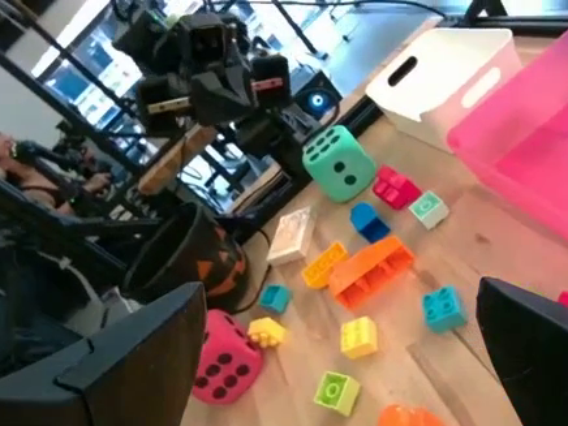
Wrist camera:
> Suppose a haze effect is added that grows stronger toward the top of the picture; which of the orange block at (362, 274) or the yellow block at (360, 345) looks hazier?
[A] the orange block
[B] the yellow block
A
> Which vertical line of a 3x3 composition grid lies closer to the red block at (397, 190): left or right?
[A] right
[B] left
A
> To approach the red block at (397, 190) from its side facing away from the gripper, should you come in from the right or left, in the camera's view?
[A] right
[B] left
A
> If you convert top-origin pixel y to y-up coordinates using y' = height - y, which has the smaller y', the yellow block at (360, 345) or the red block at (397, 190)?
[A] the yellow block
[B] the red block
A
